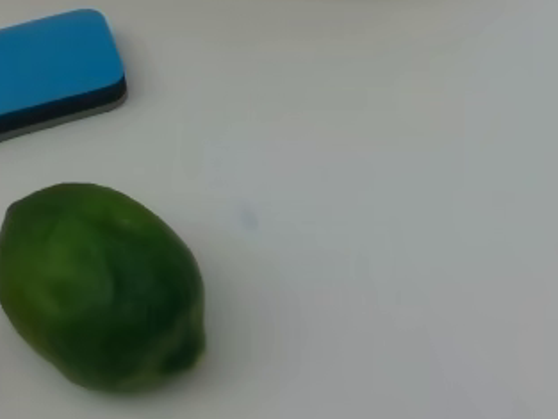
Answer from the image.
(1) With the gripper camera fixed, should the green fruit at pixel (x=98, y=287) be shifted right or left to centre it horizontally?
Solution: right
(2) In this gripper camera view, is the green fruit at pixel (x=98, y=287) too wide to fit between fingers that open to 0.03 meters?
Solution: yes
